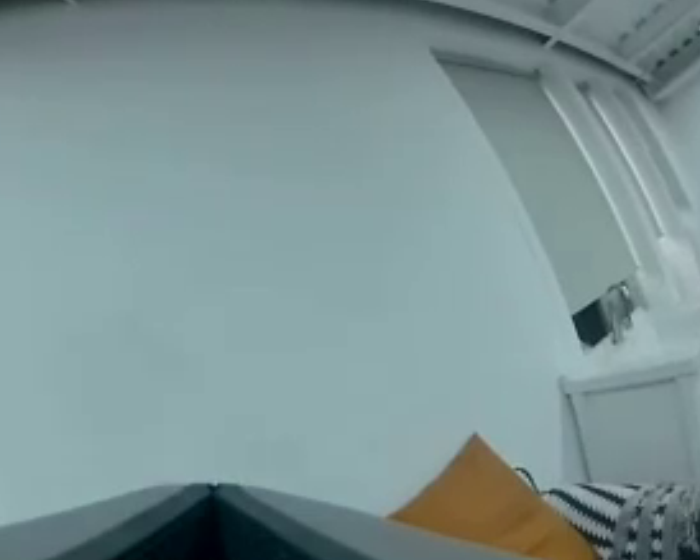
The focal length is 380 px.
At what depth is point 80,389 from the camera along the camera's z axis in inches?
26.42

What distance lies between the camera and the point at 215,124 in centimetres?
108.6

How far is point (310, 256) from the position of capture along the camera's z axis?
3.548ft

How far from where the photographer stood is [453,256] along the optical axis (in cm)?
137.3

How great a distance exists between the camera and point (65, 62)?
905 mm

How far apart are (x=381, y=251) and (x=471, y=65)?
6.147 ft

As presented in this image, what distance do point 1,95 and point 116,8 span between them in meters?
0.579

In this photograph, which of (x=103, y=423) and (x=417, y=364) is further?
(x=417, y=364)

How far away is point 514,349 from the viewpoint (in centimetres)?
138.7

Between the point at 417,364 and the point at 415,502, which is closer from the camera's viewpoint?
the point at 415,502

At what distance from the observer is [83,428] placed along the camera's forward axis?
648 millimetres

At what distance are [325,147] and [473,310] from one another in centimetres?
72.7

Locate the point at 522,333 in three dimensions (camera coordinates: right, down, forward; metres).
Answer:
(0.633, 0.186, 1.435)

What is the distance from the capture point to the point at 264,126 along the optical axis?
1.171 meters

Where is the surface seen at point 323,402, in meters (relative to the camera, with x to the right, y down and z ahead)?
(-0.059, 0.309, 0.958)

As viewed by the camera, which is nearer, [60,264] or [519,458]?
[60,264]

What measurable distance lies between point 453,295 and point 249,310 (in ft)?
2.283

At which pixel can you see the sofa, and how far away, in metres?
[507, 499], 0.958 metres
